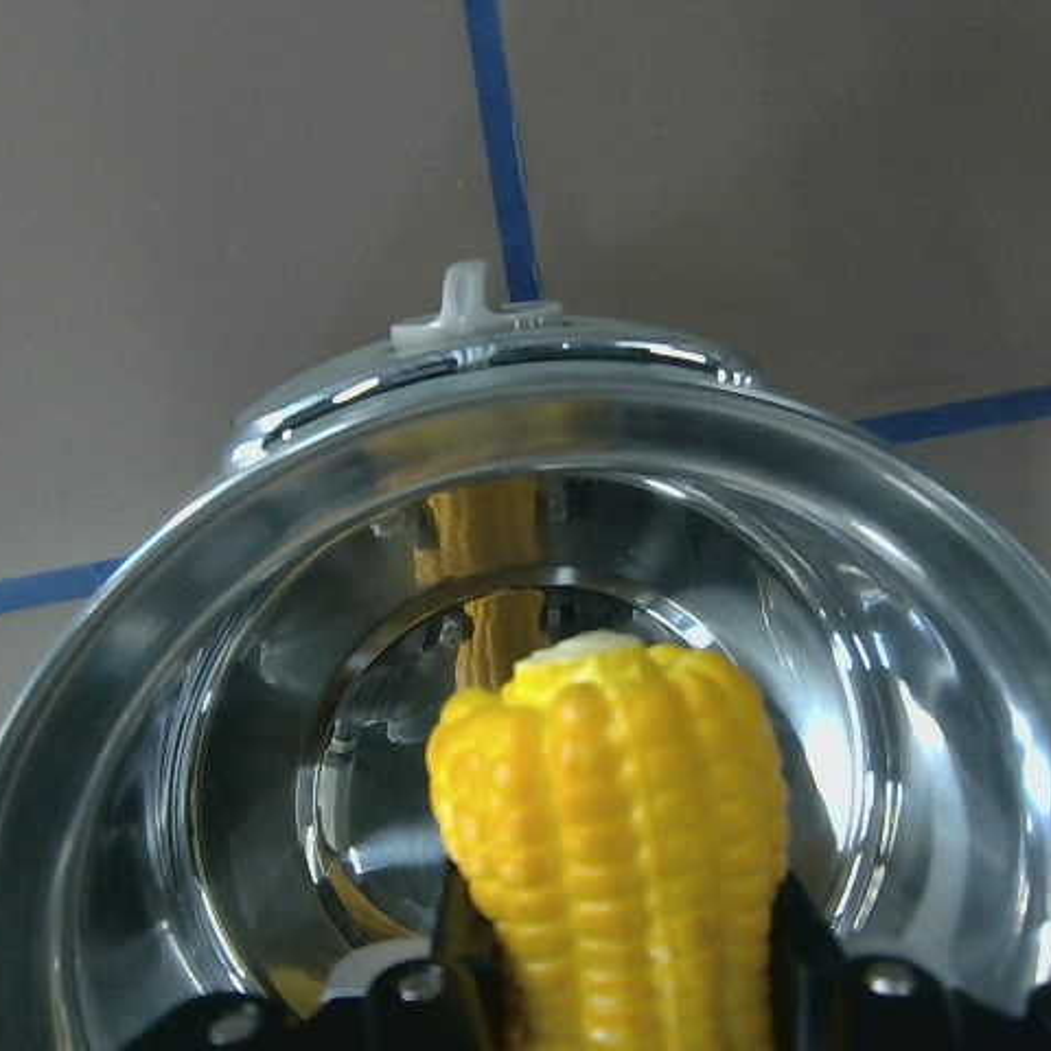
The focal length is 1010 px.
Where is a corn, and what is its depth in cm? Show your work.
Position in the image: (607, 793)
Endpoints: (445, 841), (787, 841)
Size in pixels = 787 - 445 = 342 px
Real size: about 4.5 cm
Depth = focal length * real size / size in pixels = 1010 * 4.5 / 342 = 13.3 cm
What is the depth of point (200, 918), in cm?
24.7
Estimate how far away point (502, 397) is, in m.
0.186
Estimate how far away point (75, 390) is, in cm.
30.2
